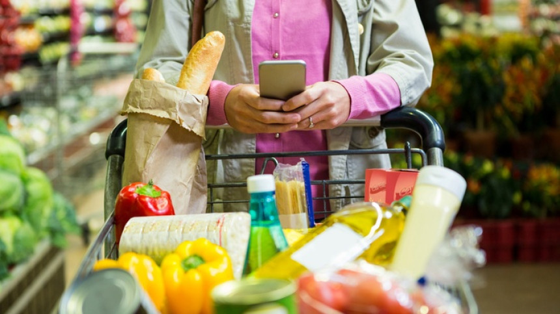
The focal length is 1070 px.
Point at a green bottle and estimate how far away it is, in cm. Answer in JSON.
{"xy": [262, 222], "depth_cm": 170.5}
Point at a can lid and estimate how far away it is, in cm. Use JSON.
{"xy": [252, 291], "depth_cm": 135.4}
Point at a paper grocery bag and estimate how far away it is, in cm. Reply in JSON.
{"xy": [167, 142], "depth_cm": 200.7}
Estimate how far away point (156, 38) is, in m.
2.34
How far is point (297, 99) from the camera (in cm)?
196.2
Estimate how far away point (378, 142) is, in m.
2.37
